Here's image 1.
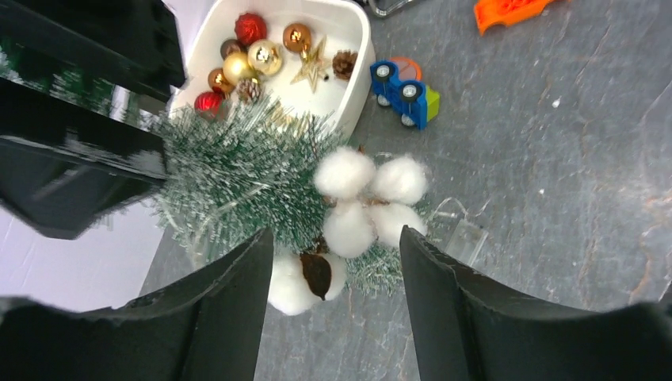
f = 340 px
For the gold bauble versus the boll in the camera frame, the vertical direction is up.
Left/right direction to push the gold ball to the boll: right.
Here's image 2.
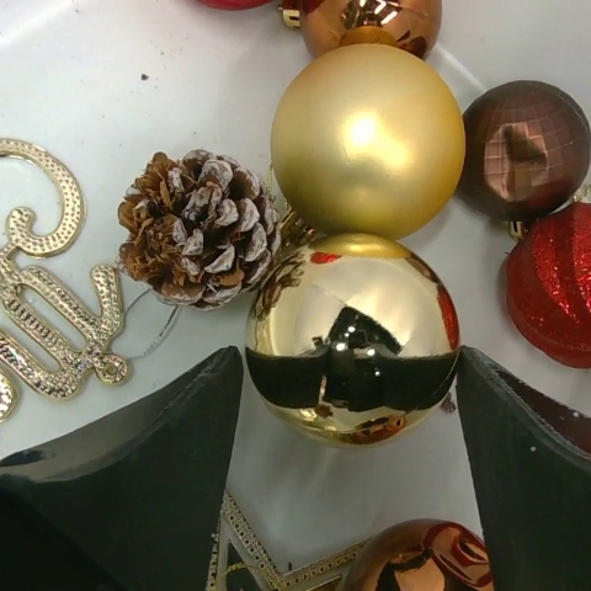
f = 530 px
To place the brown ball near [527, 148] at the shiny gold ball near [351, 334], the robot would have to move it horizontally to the left in the image.
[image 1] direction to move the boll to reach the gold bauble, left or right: left
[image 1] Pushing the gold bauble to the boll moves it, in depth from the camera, closer
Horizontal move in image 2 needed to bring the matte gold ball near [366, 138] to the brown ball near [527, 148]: right.
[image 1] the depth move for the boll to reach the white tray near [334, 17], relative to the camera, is farther
